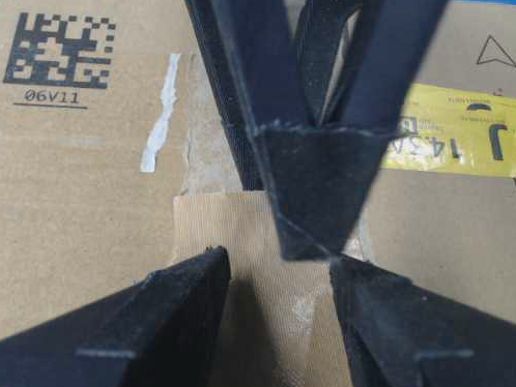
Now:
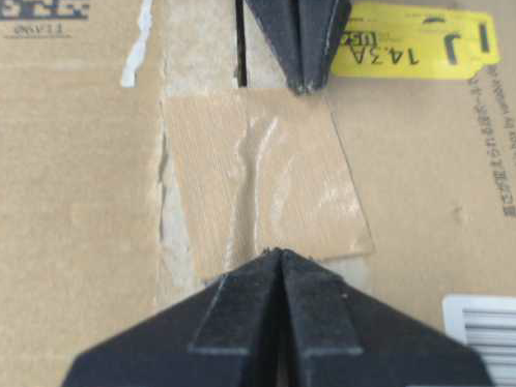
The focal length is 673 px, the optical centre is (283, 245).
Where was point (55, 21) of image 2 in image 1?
[70, 88]
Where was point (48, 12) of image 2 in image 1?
[63, 77]
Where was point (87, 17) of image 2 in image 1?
[106, 86]
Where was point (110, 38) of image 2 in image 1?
[129, 113]
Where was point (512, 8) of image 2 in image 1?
out of view
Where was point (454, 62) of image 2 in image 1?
[499, 157]
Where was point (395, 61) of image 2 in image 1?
[436, 153]
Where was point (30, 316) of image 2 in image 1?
out of view
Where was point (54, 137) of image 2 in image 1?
[64, 227]
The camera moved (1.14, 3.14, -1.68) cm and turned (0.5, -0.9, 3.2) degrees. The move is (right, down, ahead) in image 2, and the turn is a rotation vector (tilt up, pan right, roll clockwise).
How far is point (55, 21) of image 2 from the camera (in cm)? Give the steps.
Match in image 1: (70, 88)
Lens distortion: small
Corrected for the turn = (70, 88) rotated by (-0.5, 0.9, -3.2) degrees = (74, 107)
Disparity in y = 107 - 21 = 86 px
Pixels from centre = 107 - 245 = -138 px
Depth = (focal length · move down - pixels from centre · move ahead) / disparity = (673 · 3.14 - (-138) · (-1.68)) / 86 = (2113.22 - 231.84) / 86 = 1881.38 / 86 = 21.9 cm
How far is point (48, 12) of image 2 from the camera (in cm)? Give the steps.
Match in image 1: (63, 77)
Lens distortion: small
Corrected for the turn = (63, 77) rotated by (-0.5, 0.9, -3.2) degrees = (66, 96)
Disparity in y = 96 - 12 = 84 px
Pixels from centre = 96 - 245 = -149 px
Depth = (focal length · move down - pixels from centre · move ahead) / disparity = (673 · 3.14 - (-149) · (-1.68)) / 84 = (2113.22 - 250.32) / 84 = 1862.9 / 84 = 22.2 cm
